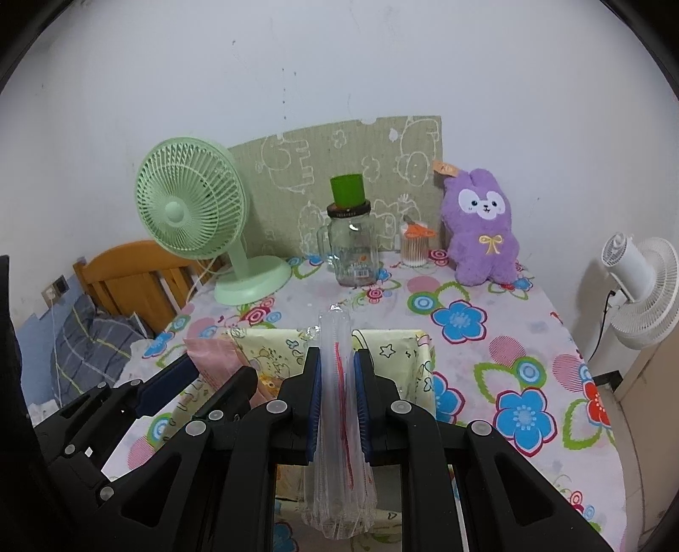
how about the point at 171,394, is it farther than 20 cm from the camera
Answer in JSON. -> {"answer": false}
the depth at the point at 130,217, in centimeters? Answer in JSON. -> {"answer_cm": 61.3}
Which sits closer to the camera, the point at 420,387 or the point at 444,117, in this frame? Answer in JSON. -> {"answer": "point at 420,387"}
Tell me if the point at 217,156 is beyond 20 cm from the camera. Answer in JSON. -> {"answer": true}
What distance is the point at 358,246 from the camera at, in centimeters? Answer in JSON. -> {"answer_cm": 41.4}
